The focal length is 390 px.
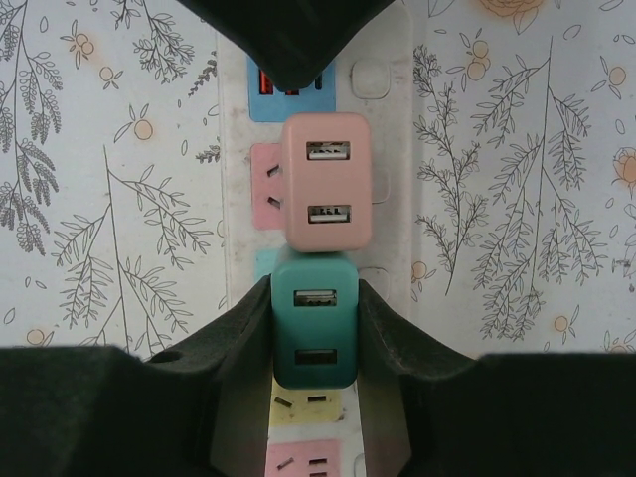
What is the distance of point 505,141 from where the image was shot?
0.197 metres

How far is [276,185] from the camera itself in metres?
0.155

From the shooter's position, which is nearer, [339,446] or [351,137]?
[351,137]

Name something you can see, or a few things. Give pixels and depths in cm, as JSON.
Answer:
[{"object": "teal plug", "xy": [315, 343], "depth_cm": 11.6}, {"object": "white socket strip", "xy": [390, 149], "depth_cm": 15.9}, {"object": "pink plug", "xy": [328, 179], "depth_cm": 11.2}]

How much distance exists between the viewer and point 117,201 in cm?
17.6

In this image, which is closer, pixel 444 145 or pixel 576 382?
pixel 576 382

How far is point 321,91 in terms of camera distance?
15.3 centimetres

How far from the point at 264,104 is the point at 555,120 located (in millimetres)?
150

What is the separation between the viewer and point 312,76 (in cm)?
13.2

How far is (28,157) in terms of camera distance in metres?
0.170

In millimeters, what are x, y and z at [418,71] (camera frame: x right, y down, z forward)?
(48, -80, 187)

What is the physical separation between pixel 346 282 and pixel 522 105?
0.148 metres

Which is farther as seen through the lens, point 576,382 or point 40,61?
point 40,61

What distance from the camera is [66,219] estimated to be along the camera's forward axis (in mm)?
174

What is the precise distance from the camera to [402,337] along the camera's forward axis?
8.8 centimetres

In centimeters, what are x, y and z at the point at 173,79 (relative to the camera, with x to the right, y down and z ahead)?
(-6.6, -7.1, 17.4)

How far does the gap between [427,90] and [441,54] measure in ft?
0.062

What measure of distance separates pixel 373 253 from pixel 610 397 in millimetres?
131
